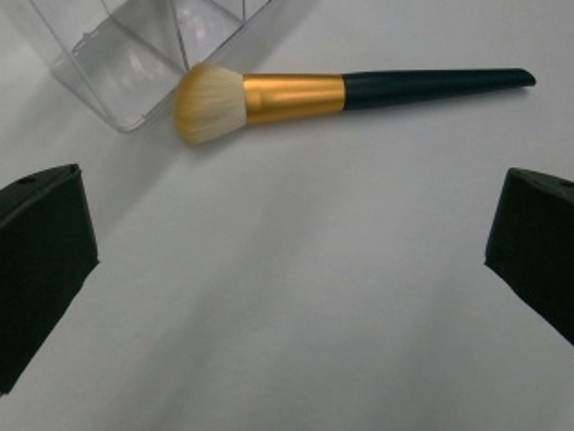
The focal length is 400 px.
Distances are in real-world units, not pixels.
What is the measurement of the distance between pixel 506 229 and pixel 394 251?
0.306 ft

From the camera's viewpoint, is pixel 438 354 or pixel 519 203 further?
pixel 438 354

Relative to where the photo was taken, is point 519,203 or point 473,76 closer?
point 519,203

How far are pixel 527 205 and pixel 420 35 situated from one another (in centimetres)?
16.4

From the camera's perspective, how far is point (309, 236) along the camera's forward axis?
17.8cm

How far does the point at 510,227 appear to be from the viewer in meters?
0.09

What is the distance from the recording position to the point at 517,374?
16.7 centimetres

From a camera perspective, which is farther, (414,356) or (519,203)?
(414,356)

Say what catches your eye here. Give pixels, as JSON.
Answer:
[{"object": "clear organizer", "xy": [135, 59]}]

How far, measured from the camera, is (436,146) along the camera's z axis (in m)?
0.20

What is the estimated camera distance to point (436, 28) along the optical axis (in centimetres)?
21.7

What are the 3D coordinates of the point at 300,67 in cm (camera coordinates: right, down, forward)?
(0.7, -7.5, 20.4)

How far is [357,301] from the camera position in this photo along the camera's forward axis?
17.1 centimetres

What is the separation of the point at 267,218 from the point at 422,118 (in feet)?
0.30

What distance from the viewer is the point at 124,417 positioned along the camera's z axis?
0.495ft

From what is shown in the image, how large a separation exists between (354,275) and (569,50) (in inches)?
6.72

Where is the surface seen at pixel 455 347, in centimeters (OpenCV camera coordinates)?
(7.0, 5.5, 16.8)

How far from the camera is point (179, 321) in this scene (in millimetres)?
163
